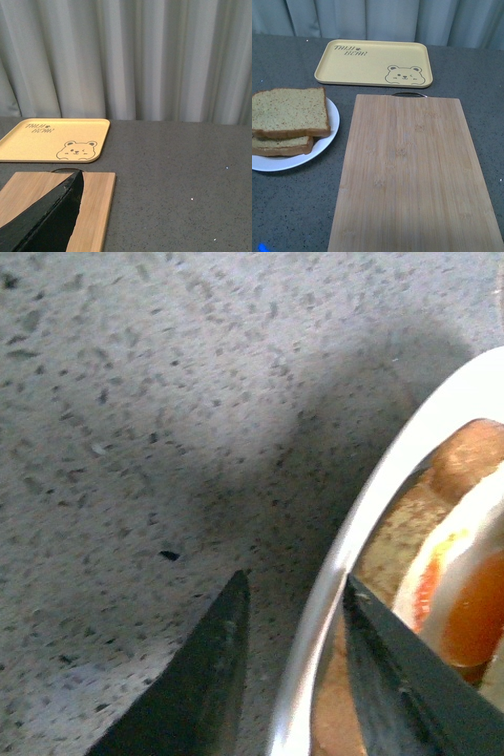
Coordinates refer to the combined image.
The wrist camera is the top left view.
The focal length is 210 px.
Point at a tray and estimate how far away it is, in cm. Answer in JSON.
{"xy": [48, 139], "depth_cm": 64.6}
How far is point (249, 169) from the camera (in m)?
0.53
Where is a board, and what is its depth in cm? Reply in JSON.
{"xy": [97, 204], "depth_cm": 40.6}
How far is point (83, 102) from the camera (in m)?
0.72
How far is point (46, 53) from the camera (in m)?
0.67
